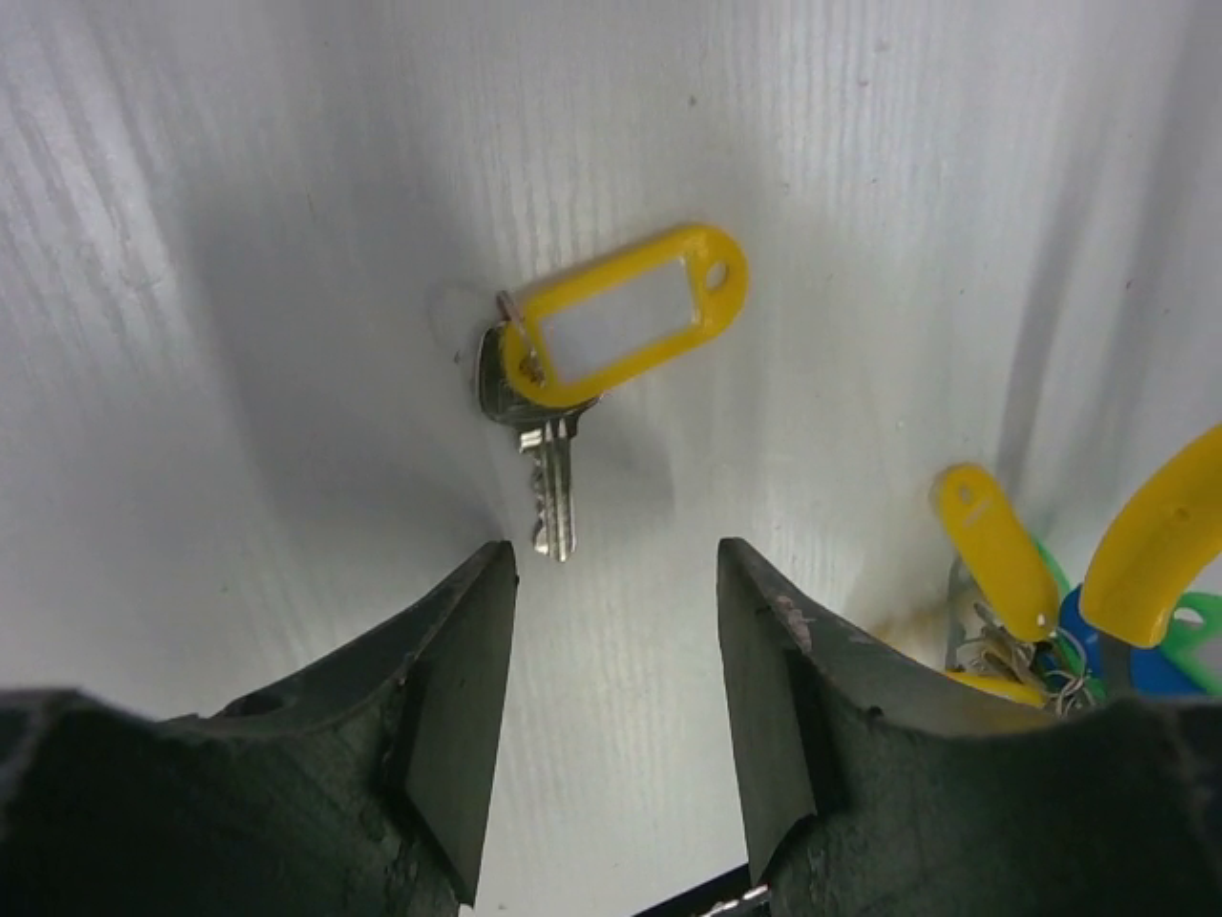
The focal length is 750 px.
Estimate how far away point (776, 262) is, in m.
0.141
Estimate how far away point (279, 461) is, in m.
0.123
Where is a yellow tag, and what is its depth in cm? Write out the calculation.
Location: (694, 266)
Opposite edges: (504, 365), (747, 268)
Span in pixels = √((747 − 504)² + (365 − 268)²) = 262 px
Actual span ≈ 4.9 cm
Depth = focal length × actual span / span in pixels = 750 × 4.9 / 262 = 14.0 cm
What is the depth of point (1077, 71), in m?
0.147
